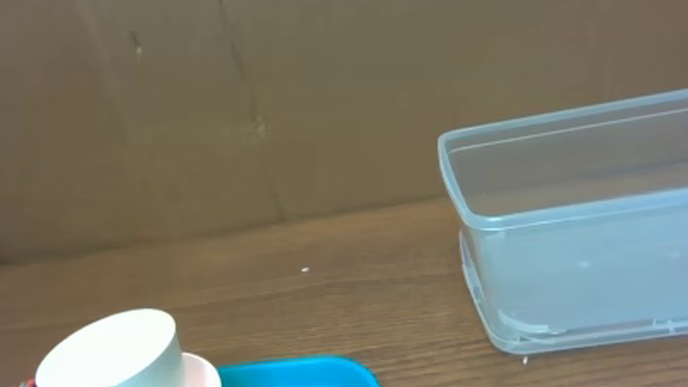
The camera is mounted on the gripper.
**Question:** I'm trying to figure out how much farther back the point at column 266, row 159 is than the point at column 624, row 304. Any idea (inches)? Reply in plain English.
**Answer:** Looks like 10.8 inches.

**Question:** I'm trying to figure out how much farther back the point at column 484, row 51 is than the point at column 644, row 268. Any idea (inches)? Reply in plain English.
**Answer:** Looks like 8.9 inches.

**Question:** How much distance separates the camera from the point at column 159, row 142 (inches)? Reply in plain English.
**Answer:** I'd say 24.8 inches.

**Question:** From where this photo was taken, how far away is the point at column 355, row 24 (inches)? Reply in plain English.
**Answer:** About 22.2 inches.

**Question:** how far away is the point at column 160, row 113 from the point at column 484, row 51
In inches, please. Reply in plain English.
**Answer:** ~13.8 inches

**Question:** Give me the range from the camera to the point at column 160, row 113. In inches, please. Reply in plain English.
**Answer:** 24.2 inches, roughly.

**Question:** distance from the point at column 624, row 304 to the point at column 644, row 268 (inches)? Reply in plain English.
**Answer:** About 1.2 inches.

